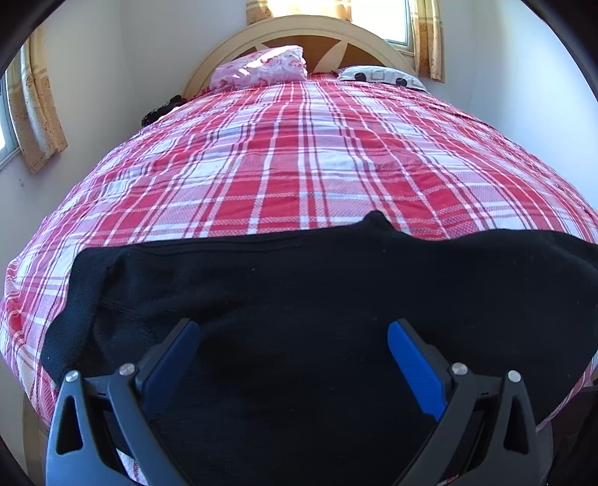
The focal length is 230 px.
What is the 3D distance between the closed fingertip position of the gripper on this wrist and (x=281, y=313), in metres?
0.013

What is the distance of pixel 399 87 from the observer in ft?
3.229

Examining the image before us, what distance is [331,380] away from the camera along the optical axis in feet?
0.315

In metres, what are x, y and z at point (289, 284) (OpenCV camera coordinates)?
(-0.002, 0.016, 0.129)

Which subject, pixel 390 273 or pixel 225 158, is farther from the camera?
pixel 225 158

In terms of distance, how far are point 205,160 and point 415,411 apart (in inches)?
13.88

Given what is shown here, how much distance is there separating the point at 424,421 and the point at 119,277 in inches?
8.07

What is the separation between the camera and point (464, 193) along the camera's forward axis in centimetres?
18.6

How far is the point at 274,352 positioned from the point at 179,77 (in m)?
2.059

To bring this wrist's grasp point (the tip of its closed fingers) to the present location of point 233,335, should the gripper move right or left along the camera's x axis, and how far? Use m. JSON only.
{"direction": "left", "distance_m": 0.031}

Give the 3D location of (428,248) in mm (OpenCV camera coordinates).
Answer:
(86, -4, 127)

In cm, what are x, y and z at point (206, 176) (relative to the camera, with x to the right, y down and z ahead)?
(-10.5, -9.8, 25.8)

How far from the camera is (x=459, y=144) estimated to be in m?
0.319

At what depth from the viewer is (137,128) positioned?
55.56 inches

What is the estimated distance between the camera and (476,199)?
176 mm

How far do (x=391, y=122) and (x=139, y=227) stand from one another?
48.2 centimetres

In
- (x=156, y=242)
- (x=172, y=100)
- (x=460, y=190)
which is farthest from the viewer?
(x=172, y=100)

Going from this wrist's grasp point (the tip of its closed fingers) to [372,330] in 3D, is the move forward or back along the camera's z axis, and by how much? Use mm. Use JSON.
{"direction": "back", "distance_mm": 21}

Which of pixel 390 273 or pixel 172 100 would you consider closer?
pixel 390 273

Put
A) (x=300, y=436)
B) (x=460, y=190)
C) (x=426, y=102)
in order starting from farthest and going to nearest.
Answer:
(x=426, y=102) → (x=460, y=190) → (x=300, y=436)

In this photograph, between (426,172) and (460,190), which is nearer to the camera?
(460,190)

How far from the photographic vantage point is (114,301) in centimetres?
12.0

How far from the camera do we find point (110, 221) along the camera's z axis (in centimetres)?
21.3

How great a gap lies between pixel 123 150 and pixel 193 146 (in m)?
0.315

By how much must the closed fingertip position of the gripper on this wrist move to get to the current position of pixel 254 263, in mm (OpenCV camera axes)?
(-23, -30, 7)

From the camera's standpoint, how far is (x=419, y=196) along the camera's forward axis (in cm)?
20.6

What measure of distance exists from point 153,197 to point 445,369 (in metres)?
0.308
